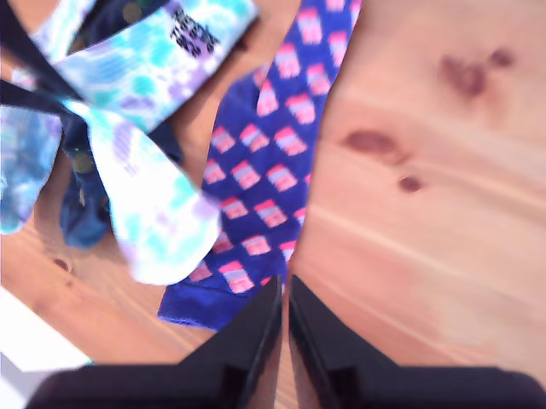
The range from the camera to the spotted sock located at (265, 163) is 27.4 cm.
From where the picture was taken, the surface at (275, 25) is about 32.6 cm away.
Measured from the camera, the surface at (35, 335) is 30.8 cm away.
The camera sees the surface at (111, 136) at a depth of 23.5 cm.
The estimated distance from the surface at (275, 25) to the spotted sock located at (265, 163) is 13.2 cm.
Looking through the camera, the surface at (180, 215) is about 22.6 cm away.
